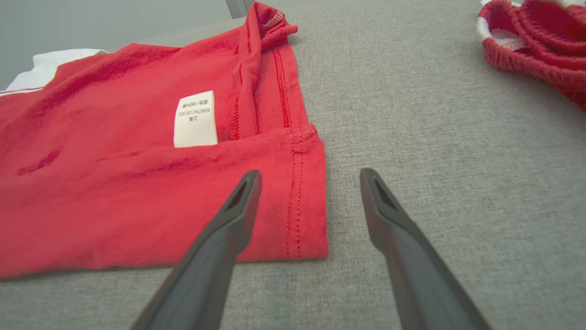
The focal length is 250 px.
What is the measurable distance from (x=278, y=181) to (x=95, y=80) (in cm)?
22.9

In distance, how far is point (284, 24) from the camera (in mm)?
234

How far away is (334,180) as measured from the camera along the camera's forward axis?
0.14m

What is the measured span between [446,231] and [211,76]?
7.78 inches

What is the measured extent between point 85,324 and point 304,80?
19.9 cm

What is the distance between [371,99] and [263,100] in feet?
0.25

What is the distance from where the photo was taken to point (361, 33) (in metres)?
0.23

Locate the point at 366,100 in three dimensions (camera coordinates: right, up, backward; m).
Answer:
(0.050, 0.044, -0.168)

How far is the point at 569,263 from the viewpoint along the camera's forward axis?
95 mm

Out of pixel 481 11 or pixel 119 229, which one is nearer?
pixel 119 229

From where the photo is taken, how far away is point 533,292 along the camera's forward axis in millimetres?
93

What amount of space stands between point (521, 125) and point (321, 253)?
13.4 cm

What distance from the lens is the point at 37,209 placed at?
15.9cm

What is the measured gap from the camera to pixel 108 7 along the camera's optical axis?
2.066ft

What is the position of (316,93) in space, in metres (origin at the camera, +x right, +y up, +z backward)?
(0.018, 0.054, -0.184)

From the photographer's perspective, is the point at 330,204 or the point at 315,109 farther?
the point at 315,109

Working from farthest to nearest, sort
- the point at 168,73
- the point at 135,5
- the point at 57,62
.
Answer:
1. the point at 135,5
2. the point at 57,62
3. the point at 168,73

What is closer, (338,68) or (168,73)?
(338,68)

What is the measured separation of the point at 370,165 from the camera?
138 mm

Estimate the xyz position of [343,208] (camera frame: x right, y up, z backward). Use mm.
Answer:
(26, -22, -128)

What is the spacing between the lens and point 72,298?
0.438ft

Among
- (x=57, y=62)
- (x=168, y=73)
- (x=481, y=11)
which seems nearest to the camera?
(x=481, y=11)

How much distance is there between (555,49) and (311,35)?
0.19m
